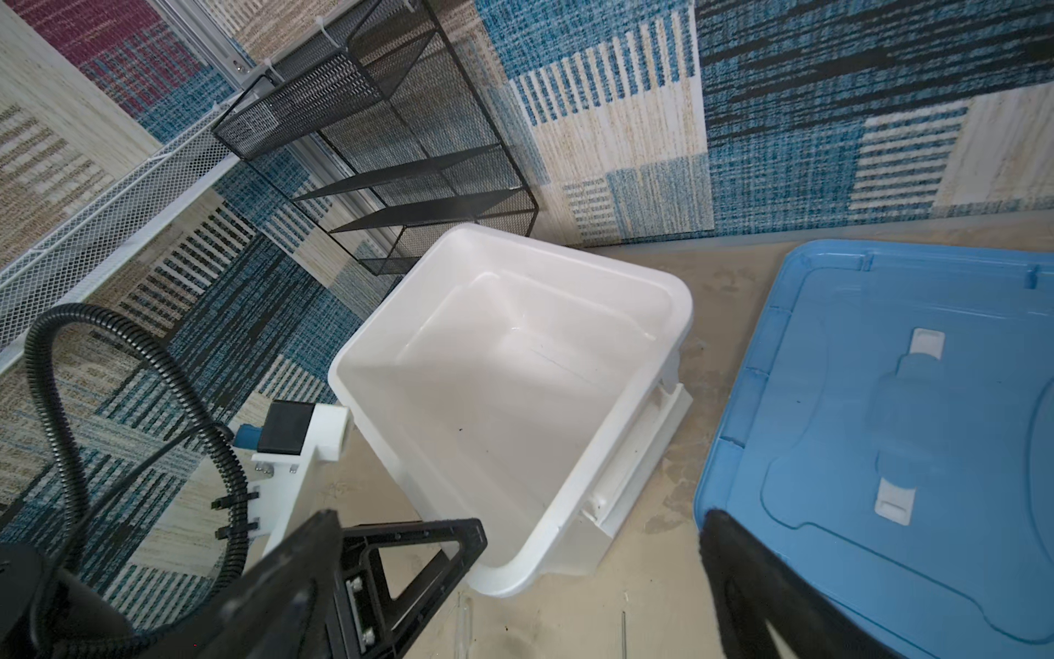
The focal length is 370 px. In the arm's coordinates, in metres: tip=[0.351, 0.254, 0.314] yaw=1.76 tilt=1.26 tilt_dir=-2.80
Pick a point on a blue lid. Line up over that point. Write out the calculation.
Blue lid: pixel (880, 463)
Where the gripper would land: (687, 642)
Error right in the picture ≈ 0.178 m
Error up in the picture ≈ 0.094 m
Picture right, in the arm's axes = (cos(yaw), sin(yaw)) = (cos(1.76), sin(1.76)) = (-0.188, 0.982)
Picture up, in the arm's axes = (-sin(yaw), cos(yaw)) = (-0.982, -0.188)
Move = error right × picture right + error up × picture up = 0.178 × (-0.188, 0.982) + 0.094 × (-0.982, -0.188) = (-0.126, 0.157) m
New position = tip + move = (0.351, 0.254) + (-0.126, 0.157) = (0.225, 0.411) m
Distance to move = √((-0.126)² + 0.157²) = 0.201 m
Lined up before moving (within 0.02 m)? 0.201 ≥ 0.02, so no
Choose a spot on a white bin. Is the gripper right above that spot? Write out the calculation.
White bin: pixel (503, 378)
Where the gripper would land: (687, 642)
Error right in the picture ≈ -0.160 m
Error up in the picture ≈ 0.276 m
Picture right, in the arm's axes = (cos(yaw), sin(yaw)) = (cos(1.76), sin(1.76)) = (-0.188, 0.982)
Picture up, in the arm's axes = (-sin(yaw), cos(yaw)) = (-0.982, -0.188)
Move = error right × picture right + error up × picture up = -0.160 × (-0.188, 0.982) + 0.276 × (-0.982, -0.188) = (-0.241, -0.209) m
New position = tip + move = (0.351, 0.254) + (-0.241, -0.209) = (0.110, 0.045) m
Distance to move = √((-0.241)² + (-0.209)²) = 0.319 m
Lined up (within 0.02 m)? 0.319 ≥ 0.02, so no
